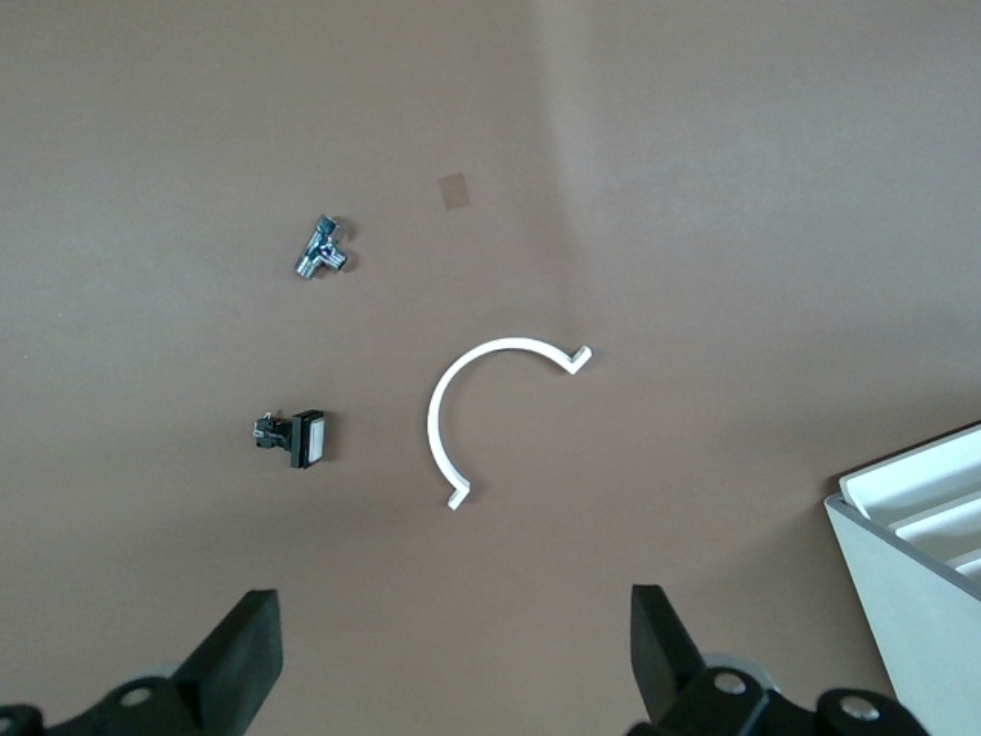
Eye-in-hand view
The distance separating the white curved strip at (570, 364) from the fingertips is 0.400 meters.
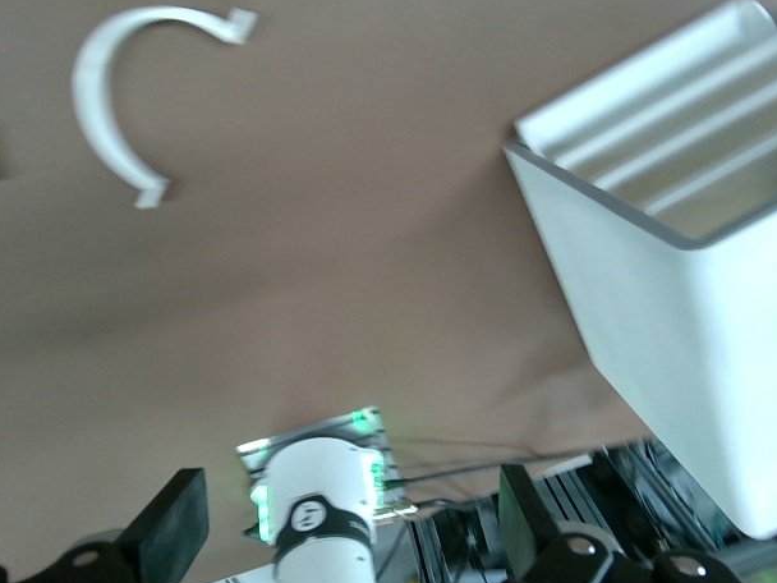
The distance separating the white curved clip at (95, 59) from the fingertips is 0.425 meters.
